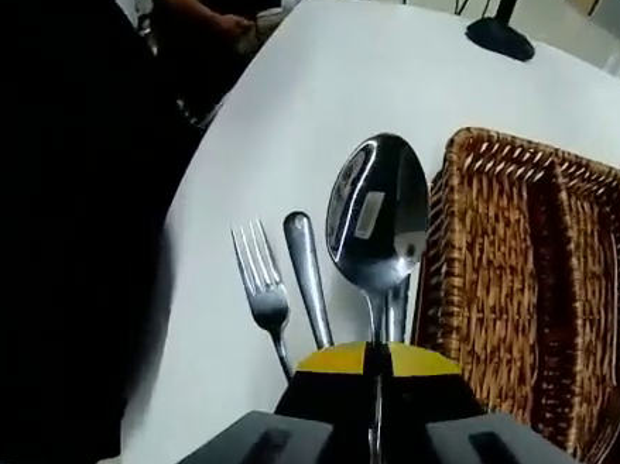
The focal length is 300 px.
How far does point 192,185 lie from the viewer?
0.23 m

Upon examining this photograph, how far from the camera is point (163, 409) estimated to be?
16.6cm

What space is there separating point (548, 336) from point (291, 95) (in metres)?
0.29

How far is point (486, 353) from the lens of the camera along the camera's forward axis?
0.15 metres

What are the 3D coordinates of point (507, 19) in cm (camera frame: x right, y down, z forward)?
(40.7, -47.6, 42.3)

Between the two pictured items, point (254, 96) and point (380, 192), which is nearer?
point (380, 192)

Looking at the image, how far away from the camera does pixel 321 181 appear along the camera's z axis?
223mm

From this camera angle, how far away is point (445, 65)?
0.896ft

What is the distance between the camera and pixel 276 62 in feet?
0.96

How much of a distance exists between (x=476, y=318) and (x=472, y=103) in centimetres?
21.1

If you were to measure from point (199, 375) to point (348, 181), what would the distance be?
0.518 feet

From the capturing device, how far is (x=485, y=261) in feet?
0.59

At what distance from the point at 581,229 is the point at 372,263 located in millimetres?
203

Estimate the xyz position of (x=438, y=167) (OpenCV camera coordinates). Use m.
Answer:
(0.101, -0.052, 0.219)

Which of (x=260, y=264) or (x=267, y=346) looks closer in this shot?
(x=267, y=346)

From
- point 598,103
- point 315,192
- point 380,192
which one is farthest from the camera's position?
point 598,103

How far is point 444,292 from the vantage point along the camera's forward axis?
0.14m

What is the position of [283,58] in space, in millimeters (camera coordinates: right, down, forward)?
(-39, -193, 297)

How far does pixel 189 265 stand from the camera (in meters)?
0.21

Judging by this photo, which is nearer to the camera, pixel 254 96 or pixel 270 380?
pixel 270 380

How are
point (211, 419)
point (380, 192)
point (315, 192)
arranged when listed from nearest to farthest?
point (380, 192)
point (211, 419)
point (315, 192)

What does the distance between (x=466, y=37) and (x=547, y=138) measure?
193mm

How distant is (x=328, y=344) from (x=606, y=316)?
219 millimetres
